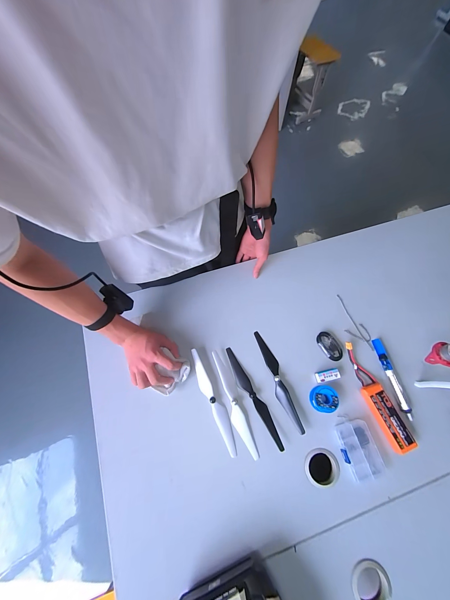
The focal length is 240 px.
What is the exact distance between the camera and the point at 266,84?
0.281m

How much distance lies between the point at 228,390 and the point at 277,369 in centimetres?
12.5

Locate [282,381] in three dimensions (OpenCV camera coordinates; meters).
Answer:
(0.130, 0.187, 0.549)

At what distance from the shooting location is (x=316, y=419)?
541 mm

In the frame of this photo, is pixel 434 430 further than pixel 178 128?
Yes

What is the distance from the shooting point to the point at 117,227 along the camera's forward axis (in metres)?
0.315

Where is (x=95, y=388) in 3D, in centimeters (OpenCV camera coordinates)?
(-29.5, 20.2, 54.6)

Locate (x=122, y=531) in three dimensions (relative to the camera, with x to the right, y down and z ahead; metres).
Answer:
(-0.190, 0.431, 0.447)

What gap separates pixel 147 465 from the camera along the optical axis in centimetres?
50.7

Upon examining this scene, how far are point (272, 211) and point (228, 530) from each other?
0.643 metres

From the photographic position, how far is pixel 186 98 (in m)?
0.223

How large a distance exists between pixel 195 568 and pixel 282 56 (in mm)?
770

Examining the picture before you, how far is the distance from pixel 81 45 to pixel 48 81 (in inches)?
1.24

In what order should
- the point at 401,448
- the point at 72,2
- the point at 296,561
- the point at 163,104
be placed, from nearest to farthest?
the point at 72,2 < the point at 163,104 < the point at 296,561 < the point at 401,448

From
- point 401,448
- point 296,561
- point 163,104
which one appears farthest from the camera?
point 401,448

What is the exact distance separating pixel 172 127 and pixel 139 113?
0.038 meters

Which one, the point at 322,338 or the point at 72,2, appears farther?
the point at 322,338

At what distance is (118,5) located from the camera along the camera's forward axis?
153mm

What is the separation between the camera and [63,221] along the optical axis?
256 millimetres

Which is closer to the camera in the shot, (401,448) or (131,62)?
(131,62)

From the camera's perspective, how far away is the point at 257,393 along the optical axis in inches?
21.32

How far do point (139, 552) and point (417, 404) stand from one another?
65.2cm

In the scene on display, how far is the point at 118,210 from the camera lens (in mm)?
283
